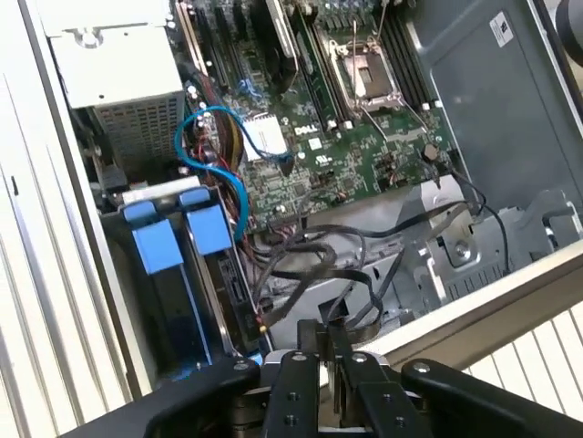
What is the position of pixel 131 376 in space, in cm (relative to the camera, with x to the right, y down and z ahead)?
(-8.1, 7.8, 18.3)

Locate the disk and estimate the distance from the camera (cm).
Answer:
[156, 246], 20.5 cm

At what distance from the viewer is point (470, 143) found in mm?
441

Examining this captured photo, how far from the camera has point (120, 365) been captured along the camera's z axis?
0.325 meters

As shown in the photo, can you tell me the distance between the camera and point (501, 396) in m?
0.089

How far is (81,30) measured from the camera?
7.98 inches

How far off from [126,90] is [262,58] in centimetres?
22.5

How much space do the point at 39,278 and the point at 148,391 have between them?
20.8cm

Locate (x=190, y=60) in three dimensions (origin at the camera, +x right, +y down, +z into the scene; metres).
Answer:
(-0.101, -0.164, 0.362)

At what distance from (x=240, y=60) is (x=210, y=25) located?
48 mm

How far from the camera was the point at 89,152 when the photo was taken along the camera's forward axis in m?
0.218

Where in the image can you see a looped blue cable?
[214,155]

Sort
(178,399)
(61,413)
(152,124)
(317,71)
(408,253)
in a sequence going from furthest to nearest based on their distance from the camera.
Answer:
(317,71) > (61,413) > (408,253) > (152,124) > (178,399)

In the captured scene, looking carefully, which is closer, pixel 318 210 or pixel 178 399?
pixel 178 399

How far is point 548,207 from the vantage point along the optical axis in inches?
13.42

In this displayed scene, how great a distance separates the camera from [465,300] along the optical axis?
0.820 ft

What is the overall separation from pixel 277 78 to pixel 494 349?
302 mm

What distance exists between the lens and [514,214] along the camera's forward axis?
0.371 metres

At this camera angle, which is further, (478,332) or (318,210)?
(318,210)
